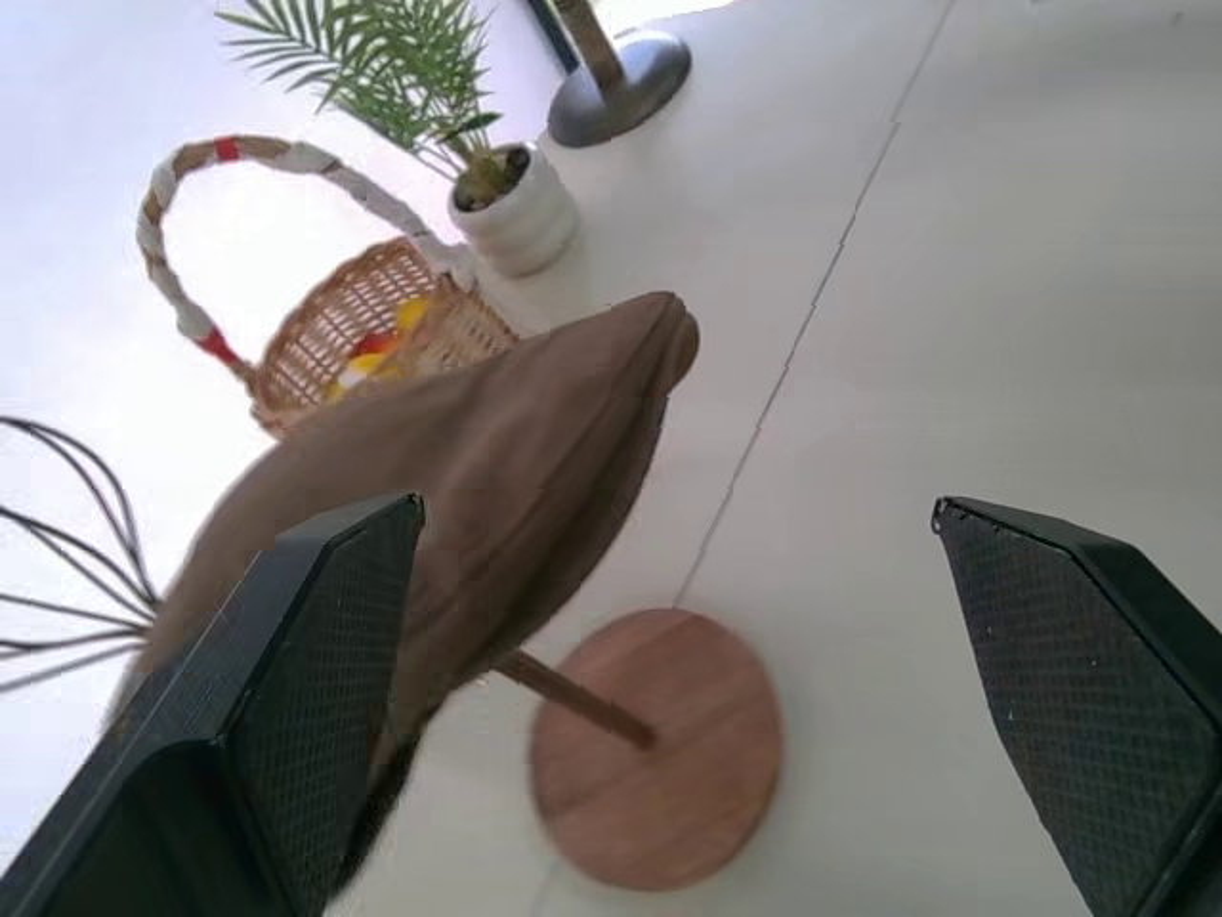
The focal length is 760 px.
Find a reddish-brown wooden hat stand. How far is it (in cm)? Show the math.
Pixel: (655, 744)
Edge pixels: (614, 624), (699, 880)
Apparent size = √((699 − 614)² + (880 − 624)²) = 270 px
True size ≈ 13.6 cm
Distance = focal length × true size ÷ apparent size = 760 × 13.6 ÷ 270 = 38.3 cm
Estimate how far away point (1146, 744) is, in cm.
6.5
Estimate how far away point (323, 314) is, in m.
0.633
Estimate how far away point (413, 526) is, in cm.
10.2
